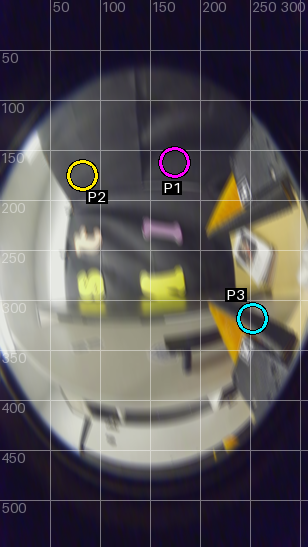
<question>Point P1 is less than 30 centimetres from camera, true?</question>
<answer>no</answer>
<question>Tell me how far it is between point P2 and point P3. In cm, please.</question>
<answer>101.1 centimetres</answer>
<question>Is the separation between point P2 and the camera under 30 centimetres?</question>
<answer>no</answer>
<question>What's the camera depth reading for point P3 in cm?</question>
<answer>7.5 centimetres</answer>
